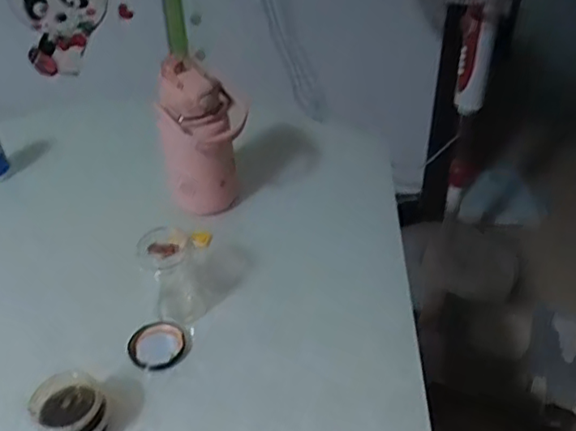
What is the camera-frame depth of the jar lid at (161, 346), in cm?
72.6
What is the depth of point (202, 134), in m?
0.818
